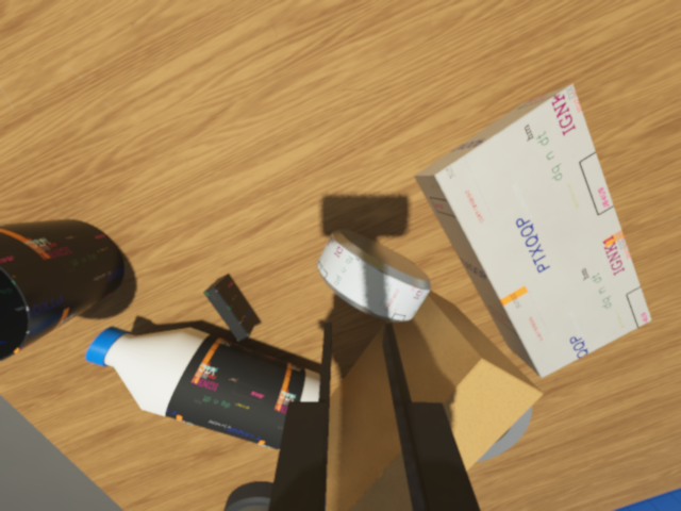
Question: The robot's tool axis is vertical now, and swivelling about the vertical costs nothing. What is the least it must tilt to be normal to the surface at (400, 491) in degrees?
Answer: approx. 0°

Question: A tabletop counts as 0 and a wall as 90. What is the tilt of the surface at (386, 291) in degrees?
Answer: approx. 0°

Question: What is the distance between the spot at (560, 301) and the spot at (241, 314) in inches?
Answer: approx. 11 inches

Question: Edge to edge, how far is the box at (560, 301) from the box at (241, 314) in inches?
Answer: approx. 7 inches

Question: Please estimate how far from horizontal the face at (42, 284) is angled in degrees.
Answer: approx. 87°

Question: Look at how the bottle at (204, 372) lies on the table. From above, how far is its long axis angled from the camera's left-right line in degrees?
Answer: approx. 26°

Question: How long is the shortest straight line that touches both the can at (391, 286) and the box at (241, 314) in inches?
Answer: approx. 3 inches

